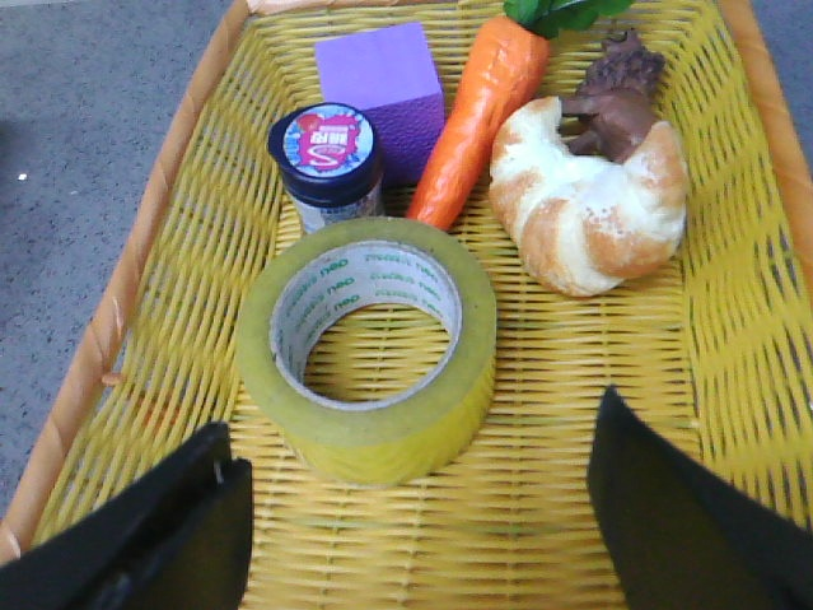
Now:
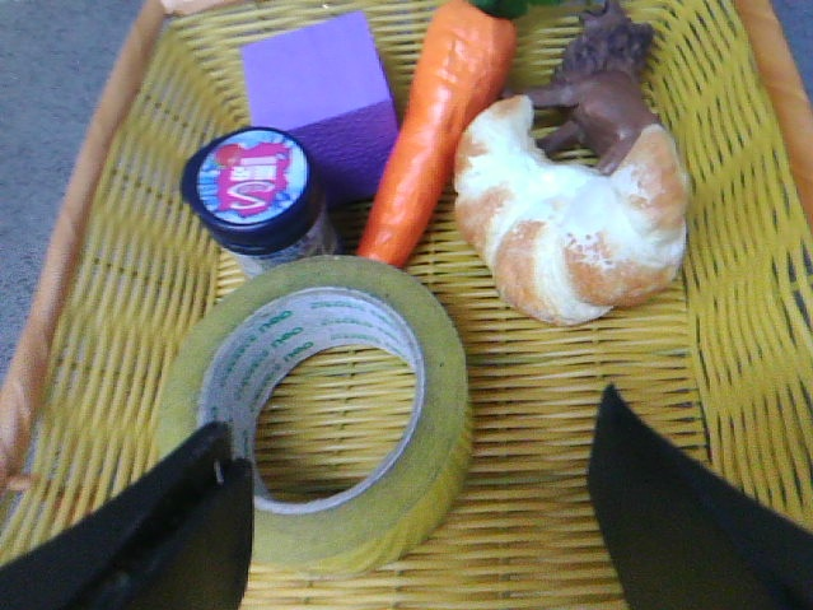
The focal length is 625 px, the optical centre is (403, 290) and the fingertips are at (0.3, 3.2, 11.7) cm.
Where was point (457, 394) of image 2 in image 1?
[488, 330]
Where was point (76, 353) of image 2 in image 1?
[160, 283]
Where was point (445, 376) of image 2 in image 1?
[478, 315]
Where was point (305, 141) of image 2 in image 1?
[370, 120]
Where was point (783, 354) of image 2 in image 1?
[760, 320]
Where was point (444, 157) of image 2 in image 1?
[483, 146]
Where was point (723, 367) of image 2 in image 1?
[711, 338]
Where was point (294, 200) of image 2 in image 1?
[362, 161]
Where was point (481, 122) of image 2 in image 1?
[518, 116]
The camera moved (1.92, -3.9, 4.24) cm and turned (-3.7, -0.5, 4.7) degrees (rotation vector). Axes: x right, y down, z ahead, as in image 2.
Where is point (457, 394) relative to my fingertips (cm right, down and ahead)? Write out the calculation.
Same point in image 1: (488, 330)
Lens distortion: small
Corrected for the turn = (488, 330) rotated by (3.7, 0.5, -4.7) degrees = (495, 282)
Shift in y = 282 - 394 = -112 px
Pixels from centre = 282 - 290 = -8 px
Depth = (focal length * move down - pixels from centre * move ahead) / shift = (625 * (-3.9) - (-8) * 4.24) / (-112) = (-2437.5 - (-33.92)) / (-112) = -2403.58 / (-112) = 21.5 cm
Right of the camera = (x - centre x) * depth / focal length = (457 - 403) * 21.5 / 625 = 1.9 cm
Down from the camera = (y - centre y) * depth / focal length = (394 - 290) * 21.5 / 625 = 3.6 cm
From the fingertips = (right, down, depth) - fingertips = (1.9, 3.6, 21.5) - (0.3, 3.2, 11.7) = (1.6, 0.4, 9.8) cm
Would the fingertips close on that exact spot? no
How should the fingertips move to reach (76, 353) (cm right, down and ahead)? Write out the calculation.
Same point in image 1: (160, 283)
Lens distortion: small
Corrected for the turn = (160, 283) rotated by (3.7, 0.5, -4.7) degrees = (164, 262)
Shift in y = 262 - 353 = -91 px
Pixels from centre = 262 - 290 = -28 px
Depth = (focal length * move down - pixels from centre * move ahead) / shift = (625 * (-3.9) - (-28) * 4.24) / (-91) = (-2437.5 - (-118.72)) / (-91) = -2318.78 / (-91) = 25.5 cm
Right of the camera: about -13.2 cm
Down from the camera: about 2.5 cm
From the fingertips = (right, down, depth) - fingertips = (-13.2, 2.5, 25.5) - (0.3, 3.2, 11.7) = (-13.5, -0.7, 13.8) cm
Would the fingertips close on that exact spot? no
